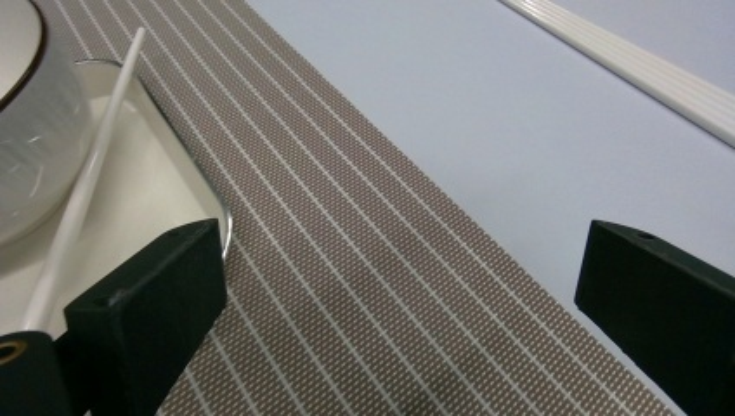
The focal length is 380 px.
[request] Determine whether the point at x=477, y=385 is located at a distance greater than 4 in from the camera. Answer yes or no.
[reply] yes
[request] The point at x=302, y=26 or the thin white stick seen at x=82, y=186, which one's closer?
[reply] the thin white stick seen at x=82, y=186
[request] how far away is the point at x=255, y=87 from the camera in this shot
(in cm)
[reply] 21.0 cm
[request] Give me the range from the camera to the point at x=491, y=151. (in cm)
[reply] 19.2 cm
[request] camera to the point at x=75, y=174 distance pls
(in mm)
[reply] 142 mm
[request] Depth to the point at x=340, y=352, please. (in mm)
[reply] 137 mm
